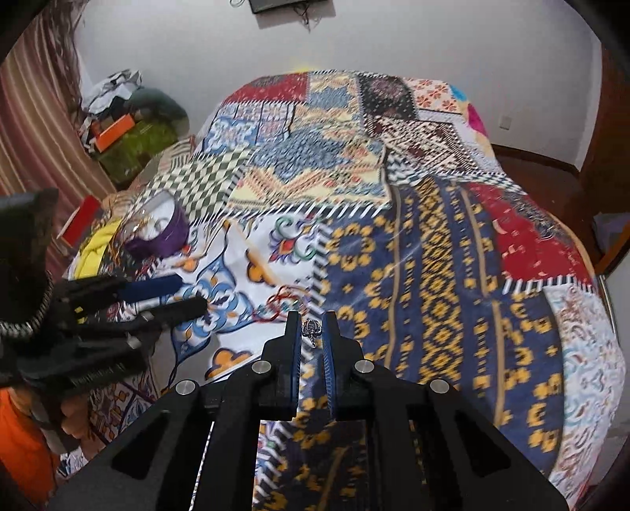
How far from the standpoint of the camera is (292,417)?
0.066 metres

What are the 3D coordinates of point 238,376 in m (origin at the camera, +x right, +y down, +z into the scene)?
(-0.026, 0.041, 0.072)

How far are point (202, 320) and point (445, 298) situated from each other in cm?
18.9

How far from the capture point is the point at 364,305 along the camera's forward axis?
185 mm

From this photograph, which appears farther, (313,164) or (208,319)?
(313,164)

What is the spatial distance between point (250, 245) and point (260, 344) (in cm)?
9.0

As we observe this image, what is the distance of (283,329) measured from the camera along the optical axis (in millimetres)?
181

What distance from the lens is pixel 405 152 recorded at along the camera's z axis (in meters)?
0.432

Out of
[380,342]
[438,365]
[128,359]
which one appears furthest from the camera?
[380,342]

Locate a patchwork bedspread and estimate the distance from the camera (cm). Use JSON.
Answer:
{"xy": [433, 244], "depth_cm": 18.2}

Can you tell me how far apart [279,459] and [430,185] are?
0.862ft

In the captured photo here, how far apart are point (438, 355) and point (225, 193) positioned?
25.6cm

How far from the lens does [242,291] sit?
0.211m

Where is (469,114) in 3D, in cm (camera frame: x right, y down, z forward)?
(42.3, -38.6, 48.2)

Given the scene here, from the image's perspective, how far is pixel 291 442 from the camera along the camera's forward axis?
0.123 meters

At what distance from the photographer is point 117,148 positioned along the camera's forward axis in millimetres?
1028

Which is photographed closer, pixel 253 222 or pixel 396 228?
pixel 396 228

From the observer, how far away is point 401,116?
1.608 ft

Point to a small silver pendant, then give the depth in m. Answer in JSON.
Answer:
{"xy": [312, 329], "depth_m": 0.180}
